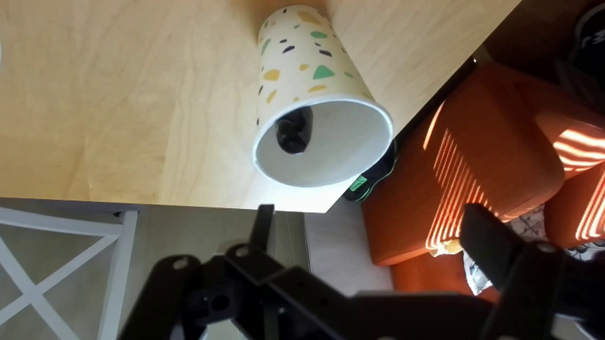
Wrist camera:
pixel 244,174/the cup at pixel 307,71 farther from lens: pixel 244,174
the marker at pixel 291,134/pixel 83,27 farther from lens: pixel 83,27
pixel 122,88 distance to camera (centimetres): 28
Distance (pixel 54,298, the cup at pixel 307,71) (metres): 0.95
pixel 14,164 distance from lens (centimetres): 32
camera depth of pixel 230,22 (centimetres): 25
